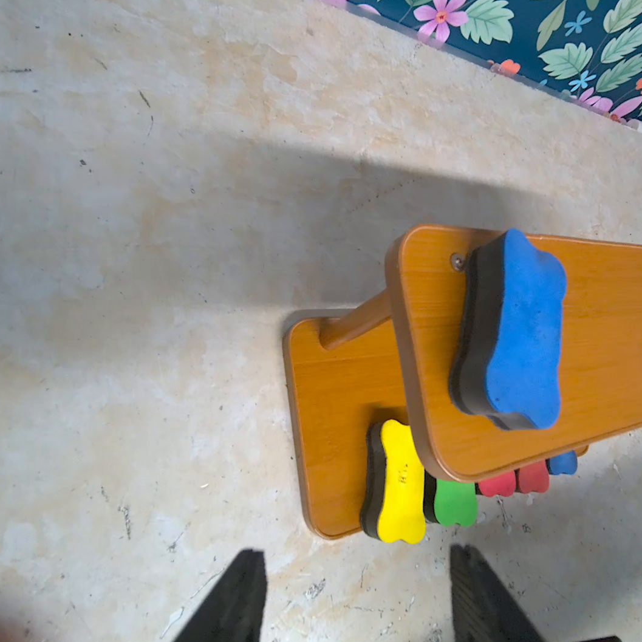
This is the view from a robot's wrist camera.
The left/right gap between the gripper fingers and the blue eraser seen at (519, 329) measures 58 millimetres right.
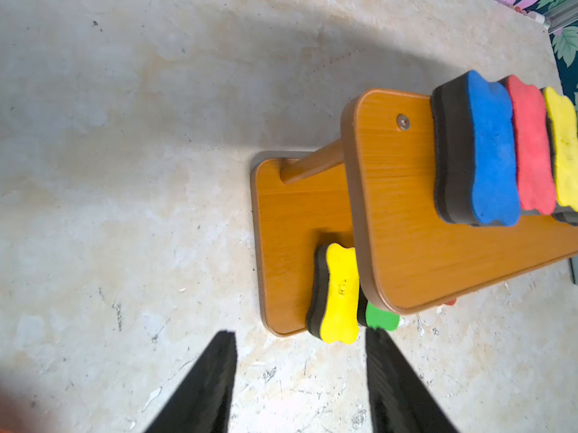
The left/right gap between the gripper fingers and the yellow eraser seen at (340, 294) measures 27 millimetres right.
